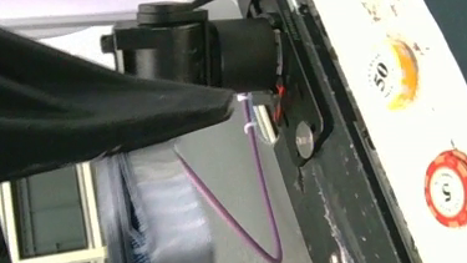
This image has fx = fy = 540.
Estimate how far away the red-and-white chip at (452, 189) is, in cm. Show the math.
Physical span ≈ 4.0 cm
Opposite edges: (448, 151), (457, 225)
Apparent span = √((457 − 448)² + (225 − 151)²) = 75 px
Distance = focal length × physical span ÷ apparent span = 540 × 4.0 ÷ 75 = 28.8 cm
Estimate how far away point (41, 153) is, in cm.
11.2
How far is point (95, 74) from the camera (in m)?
0.141
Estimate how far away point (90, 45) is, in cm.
40.2
